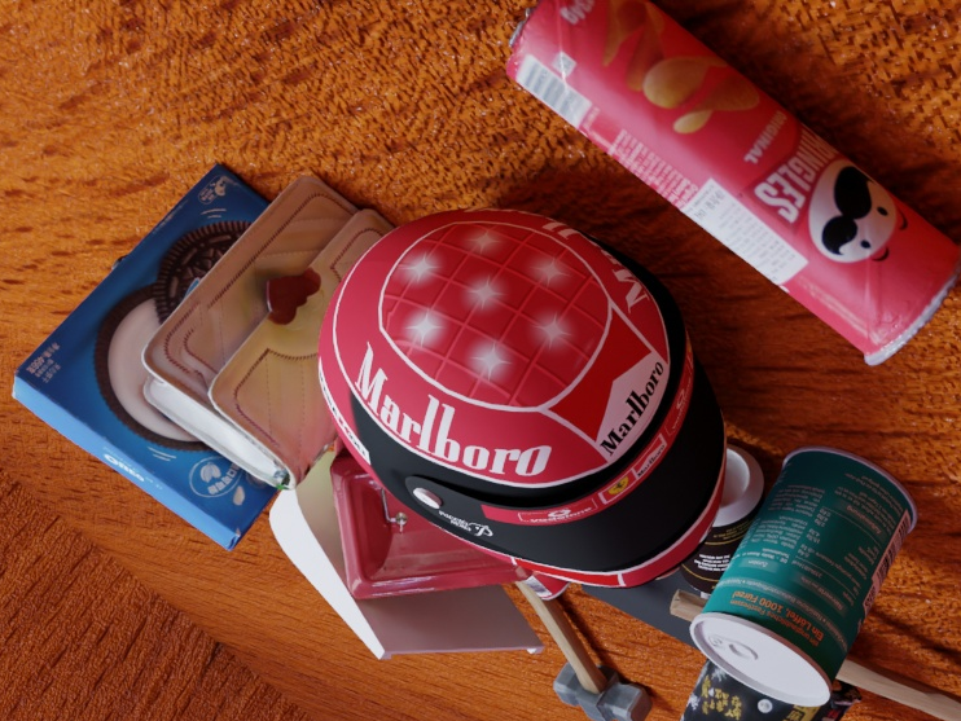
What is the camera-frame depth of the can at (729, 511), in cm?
89.2
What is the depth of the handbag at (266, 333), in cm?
86.1
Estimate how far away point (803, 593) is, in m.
0.752
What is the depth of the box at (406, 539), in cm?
101.0
